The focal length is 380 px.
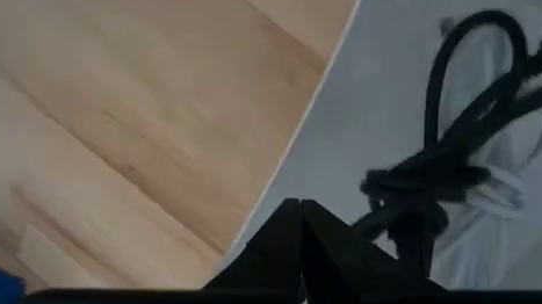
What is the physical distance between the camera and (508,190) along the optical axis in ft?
0.604

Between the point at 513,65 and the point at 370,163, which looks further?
the point at 370,163

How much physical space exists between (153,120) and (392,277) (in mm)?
198

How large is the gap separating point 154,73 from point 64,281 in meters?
0.190

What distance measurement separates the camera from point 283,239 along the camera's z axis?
0.255 ft

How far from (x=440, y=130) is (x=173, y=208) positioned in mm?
167

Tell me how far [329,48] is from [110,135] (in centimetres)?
15.0

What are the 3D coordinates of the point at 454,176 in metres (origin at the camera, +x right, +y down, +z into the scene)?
(0.090, 0.012, 0.183)

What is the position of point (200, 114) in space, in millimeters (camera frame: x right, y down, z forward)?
(-42, -22, 223)

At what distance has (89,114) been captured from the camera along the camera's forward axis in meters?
0.245

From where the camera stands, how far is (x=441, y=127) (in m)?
0.186

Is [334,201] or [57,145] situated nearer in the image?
[334,201]

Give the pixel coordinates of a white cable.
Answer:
(512, 164)

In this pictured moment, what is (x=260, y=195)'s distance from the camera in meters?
0.226

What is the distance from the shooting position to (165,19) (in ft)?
0.699

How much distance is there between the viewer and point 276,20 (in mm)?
196

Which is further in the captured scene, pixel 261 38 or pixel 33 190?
pixel 33 190

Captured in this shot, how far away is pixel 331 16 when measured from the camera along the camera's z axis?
18.8 centimetres
